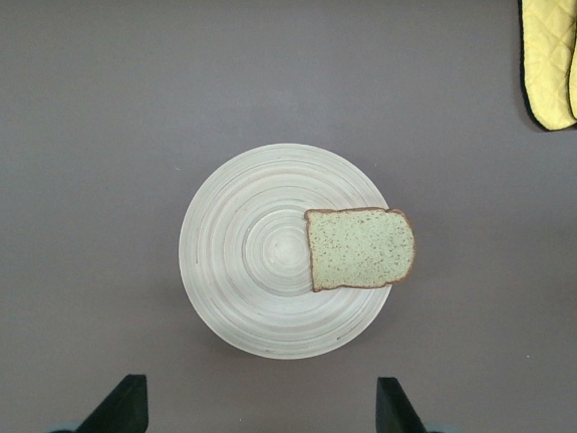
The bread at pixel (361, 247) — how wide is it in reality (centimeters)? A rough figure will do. about 14 centimeters
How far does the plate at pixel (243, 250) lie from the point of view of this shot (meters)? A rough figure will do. about 0.55 meters
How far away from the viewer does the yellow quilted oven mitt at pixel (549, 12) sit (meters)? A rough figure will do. about 0.53 meters
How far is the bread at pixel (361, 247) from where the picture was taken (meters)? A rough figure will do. about 0.52 meters
